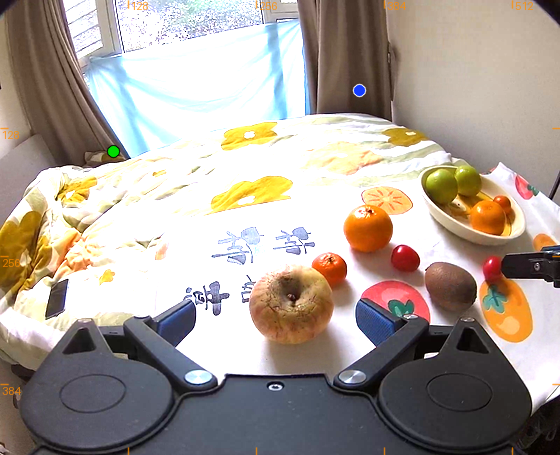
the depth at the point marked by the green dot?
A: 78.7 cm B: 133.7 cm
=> B
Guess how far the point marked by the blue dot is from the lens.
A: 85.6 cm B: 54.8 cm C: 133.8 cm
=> C
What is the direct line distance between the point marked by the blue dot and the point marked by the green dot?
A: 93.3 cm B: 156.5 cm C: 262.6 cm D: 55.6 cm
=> B
